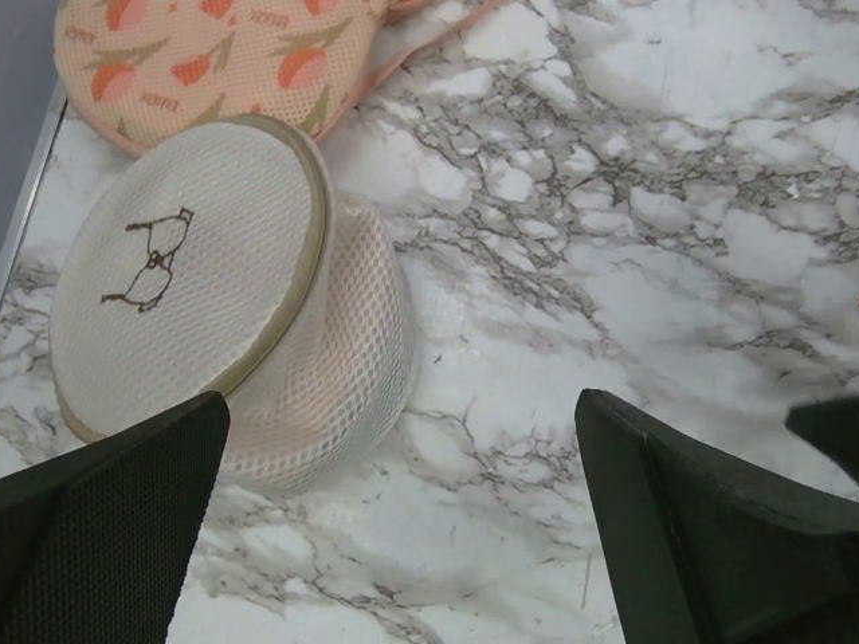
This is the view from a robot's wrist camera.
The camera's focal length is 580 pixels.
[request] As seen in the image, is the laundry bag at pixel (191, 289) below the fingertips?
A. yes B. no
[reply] B. no
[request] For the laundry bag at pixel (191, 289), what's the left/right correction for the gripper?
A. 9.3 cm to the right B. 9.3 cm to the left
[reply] B. 9.3 cm to the left
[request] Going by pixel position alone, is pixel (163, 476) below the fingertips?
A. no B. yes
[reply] B. yes
